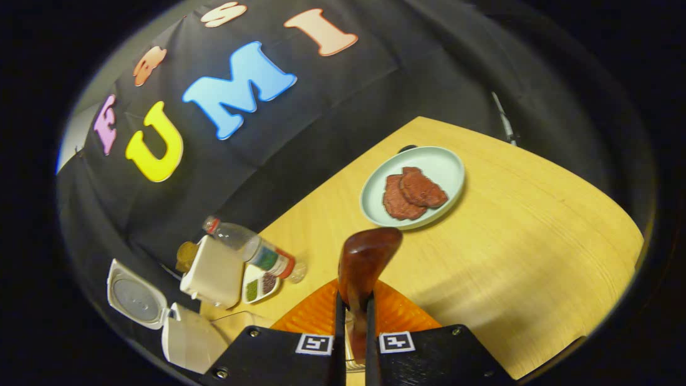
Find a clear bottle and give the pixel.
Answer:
(252, 250)

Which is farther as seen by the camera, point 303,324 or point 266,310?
point 266,310

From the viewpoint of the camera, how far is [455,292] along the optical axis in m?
0.177

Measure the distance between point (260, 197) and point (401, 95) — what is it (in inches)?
27.31

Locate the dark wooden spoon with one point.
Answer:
(365,257)

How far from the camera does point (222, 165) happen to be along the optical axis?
664mm

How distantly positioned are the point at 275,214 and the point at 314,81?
1.969 feet

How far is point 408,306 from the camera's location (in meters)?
0.094

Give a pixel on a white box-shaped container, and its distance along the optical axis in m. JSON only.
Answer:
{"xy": [214, 271], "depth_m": 0.449}

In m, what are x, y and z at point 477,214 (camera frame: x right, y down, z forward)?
(0.185, 0.033, 0.231)

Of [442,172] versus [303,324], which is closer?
[303,324]

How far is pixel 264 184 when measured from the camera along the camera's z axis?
2.394 ft

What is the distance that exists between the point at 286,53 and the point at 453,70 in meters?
0.608

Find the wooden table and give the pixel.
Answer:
(532, 244)

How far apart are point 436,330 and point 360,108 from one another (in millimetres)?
718

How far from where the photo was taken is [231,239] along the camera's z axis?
0.989ft

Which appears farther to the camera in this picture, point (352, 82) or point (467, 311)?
point (352, 82)

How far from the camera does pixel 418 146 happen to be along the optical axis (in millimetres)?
454

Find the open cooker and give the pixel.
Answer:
(186, 343)

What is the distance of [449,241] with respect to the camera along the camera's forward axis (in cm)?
23.5

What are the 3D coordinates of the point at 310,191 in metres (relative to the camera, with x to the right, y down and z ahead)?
(-0.127, -0.006, 0.774)

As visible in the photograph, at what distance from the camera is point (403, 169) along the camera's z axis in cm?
38.5
